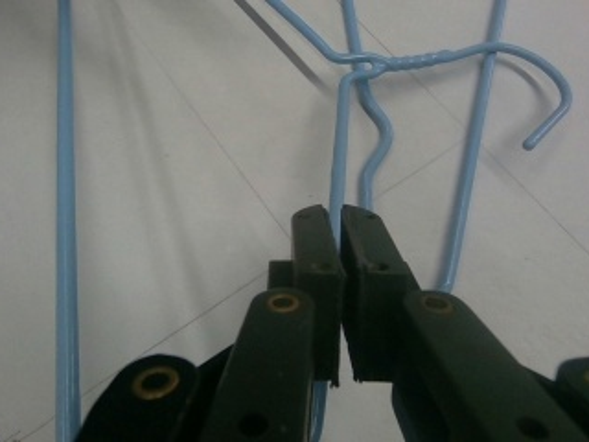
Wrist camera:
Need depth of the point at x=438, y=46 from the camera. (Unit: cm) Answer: ~19 centimeters
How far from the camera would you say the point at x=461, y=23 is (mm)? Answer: ~197 millimeters
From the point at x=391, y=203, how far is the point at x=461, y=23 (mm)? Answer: ~109 millimeters
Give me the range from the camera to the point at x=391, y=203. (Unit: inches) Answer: ~6 inches
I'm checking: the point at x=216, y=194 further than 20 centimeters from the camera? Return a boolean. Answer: false
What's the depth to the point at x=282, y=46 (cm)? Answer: ~18 centimeters
